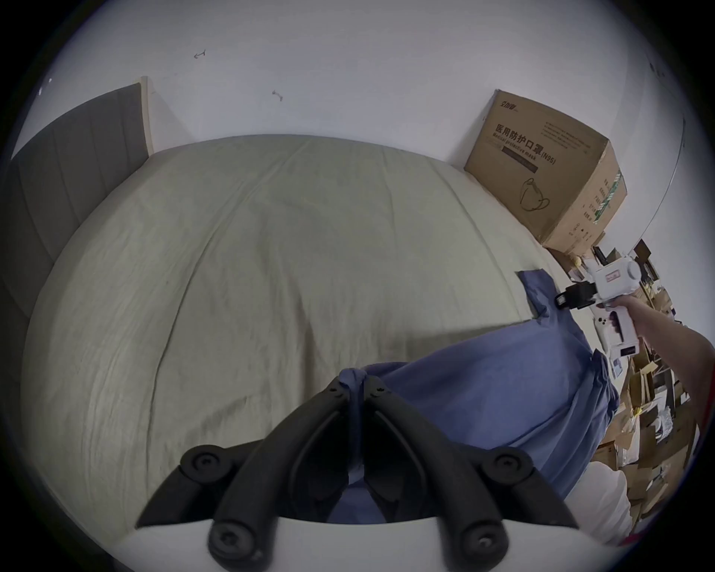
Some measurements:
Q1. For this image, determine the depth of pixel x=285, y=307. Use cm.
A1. Estimated at 21.7 centimeters.

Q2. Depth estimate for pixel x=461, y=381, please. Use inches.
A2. Close to 7.0 inches.

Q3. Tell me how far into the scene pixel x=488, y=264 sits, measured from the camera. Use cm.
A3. Roughly 35.6 centimeters from the viewpoint.

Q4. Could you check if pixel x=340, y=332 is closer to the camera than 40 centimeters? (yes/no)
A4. Yes

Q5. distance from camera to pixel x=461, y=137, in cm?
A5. It's about 78.0 centimeters away.

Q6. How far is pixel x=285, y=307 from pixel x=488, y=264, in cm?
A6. About 36.3 centimeters.

